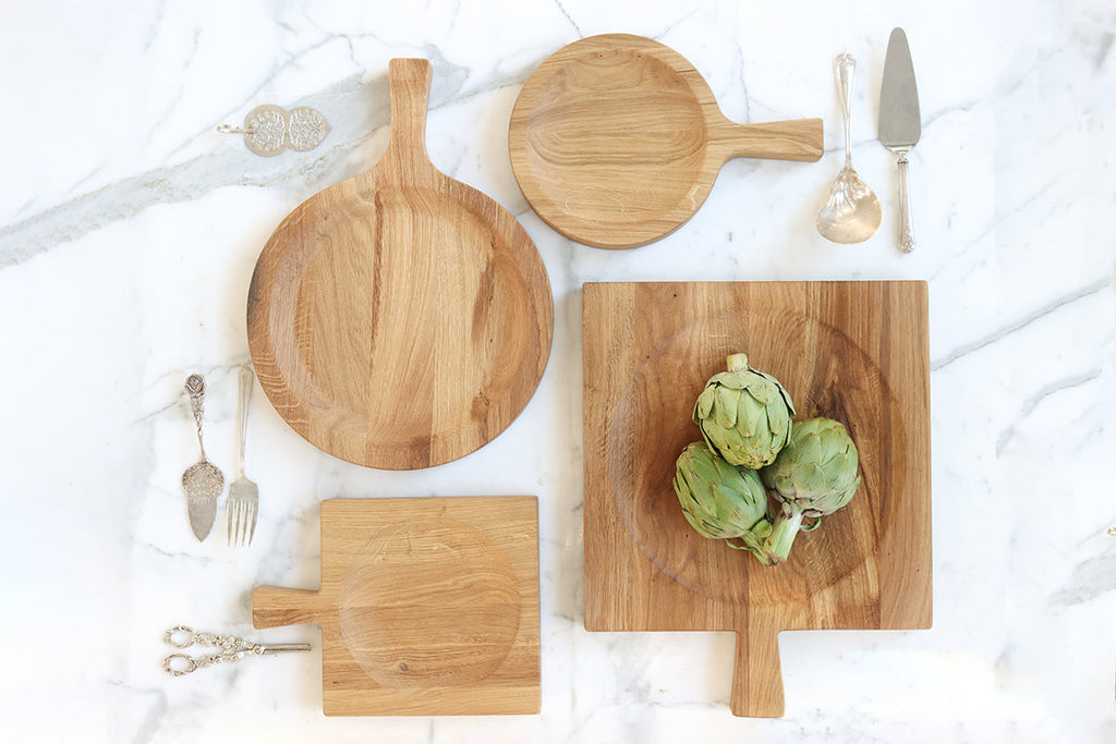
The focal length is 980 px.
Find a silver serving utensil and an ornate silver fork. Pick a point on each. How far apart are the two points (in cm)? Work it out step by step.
Silver serving utensil: pixel (899, 124), depth ≈ 112.4 cm
Ornate silver fork: pixel (242, 486), depth ≈ 114.1 cm
Gap across the image ≈ 86.7 cm
Depth gap = 114.1 - 112.4 = 1.7 cm
Total distance = √(gap across the image² + depth gap²) = √(86.7² + 1.7²) = 86.7 cm
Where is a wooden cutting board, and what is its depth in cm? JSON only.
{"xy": [822, 378], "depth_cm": 109.8}
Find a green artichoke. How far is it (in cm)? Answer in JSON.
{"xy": [809, 479], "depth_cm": 99.6}
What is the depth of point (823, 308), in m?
1.098
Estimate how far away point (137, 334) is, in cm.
115.3
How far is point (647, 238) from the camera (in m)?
1.102
